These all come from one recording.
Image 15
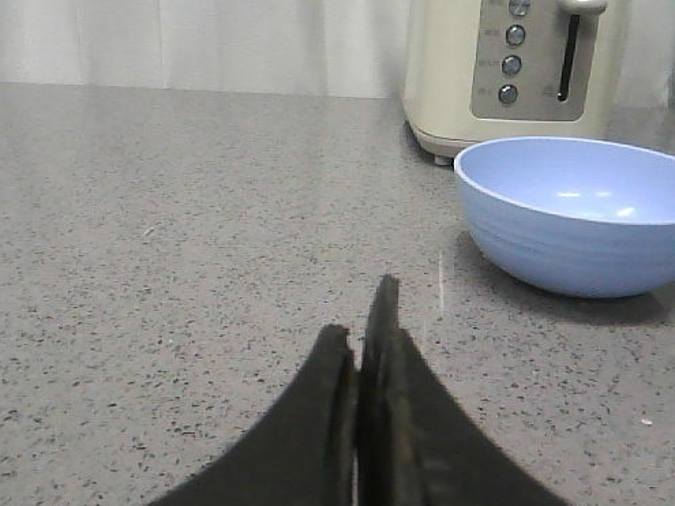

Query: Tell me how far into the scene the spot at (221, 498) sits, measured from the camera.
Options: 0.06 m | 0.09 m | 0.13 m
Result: 0.06 m
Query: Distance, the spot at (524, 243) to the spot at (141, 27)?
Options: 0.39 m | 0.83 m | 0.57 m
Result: 0.57 m
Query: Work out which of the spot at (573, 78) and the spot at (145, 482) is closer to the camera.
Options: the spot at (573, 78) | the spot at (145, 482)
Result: the spot at (145, 482)
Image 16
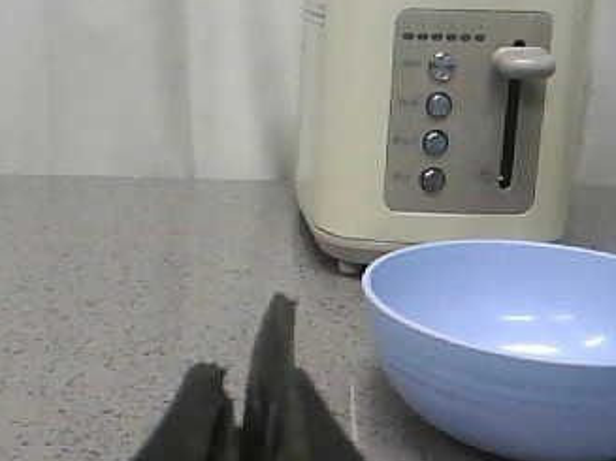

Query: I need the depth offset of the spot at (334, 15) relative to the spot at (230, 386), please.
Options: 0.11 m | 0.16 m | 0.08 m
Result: 0.11 m
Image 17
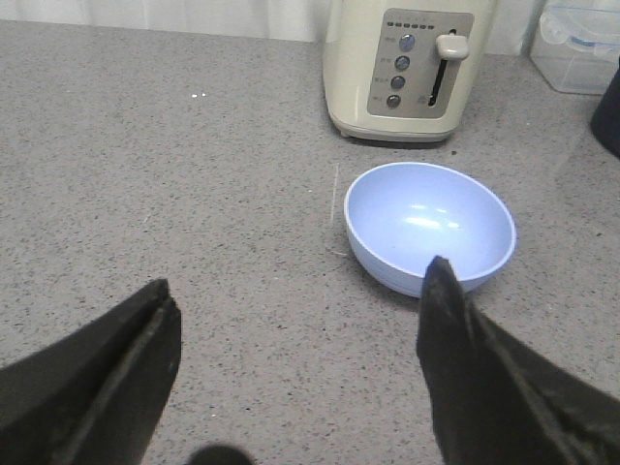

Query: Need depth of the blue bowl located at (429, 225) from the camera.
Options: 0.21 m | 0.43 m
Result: 0.43 m
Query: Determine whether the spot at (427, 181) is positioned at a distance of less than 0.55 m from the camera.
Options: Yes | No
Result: Yes
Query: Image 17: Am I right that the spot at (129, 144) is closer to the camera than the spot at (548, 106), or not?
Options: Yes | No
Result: Yes
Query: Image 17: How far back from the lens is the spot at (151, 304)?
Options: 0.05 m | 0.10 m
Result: 0.10 m
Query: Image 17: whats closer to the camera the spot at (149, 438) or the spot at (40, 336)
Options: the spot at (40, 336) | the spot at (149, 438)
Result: the spot at (149, 438)
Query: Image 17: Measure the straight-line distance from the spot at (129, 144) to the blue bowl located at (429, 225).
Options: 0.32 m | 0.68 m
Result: 0.32 m
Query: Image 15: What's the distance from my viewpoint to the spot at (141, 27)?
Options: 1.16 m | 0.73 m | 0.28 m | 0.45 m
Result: 0.73 m
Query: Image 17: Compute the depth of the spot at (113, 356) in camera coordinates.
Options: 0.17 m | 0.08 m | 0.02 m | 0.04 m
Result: 0.08 m
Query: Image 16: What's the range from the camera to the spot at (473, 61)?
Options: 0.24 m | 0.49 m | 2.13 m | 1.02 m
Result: 0.49 m
